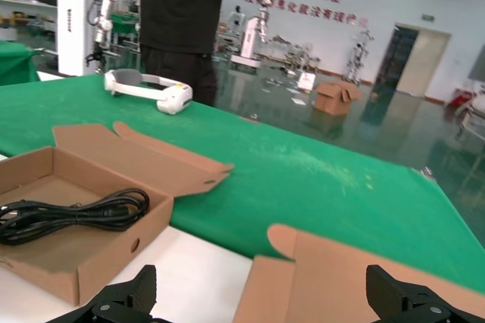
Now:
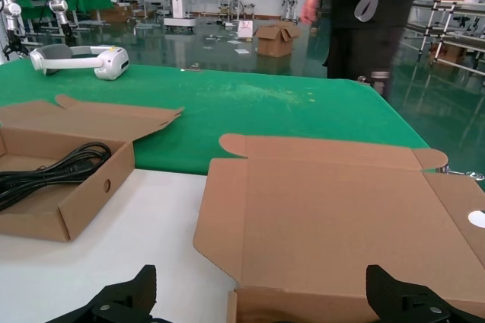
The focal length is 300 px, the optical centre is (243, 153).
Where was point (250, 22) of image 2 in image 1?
[313, 75]
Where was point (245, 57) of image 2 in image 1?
[300, 108]
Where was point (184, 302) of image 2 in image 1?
out of view
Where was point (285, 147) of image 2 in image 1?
[340, 258]
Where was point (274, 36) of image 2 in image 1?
[334, 95]
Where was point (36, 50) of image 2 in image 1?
[111, 72]
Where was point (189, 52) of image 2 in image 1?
[247, 90]
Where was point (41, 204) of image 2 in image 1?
[64, 246]
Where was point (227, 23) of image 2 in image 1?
[289, 71]
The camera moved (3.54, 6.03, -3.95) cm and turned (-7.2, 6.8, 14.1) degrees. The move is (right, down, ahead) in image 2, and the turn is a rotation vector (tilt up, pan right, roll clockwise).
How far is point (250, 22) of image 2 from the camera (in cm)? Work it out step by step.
Same point in image 1: (313, 75)
Lens distortion: small
With the camera's turn undone = (313, 75) rotated by (7.2, -6.8, -14.1) degrees = (253, 24)
Shift in x = 253 - 250 = 3 px, too small to triangulate
Depth by eye ≈ 429.9 cm
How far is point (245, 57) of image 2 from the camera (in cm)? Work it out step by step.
Same point in image 1: (300, 108)
Lens distortion: small
With the camera's turn undone = (300, 108) rotated by (7.2, -6.8, -14.1) degrees = (248, 61)
Shift in y = 61 - 57 = 4 px, too small to triangulate
Depth by eye ≈ 366.6 cm
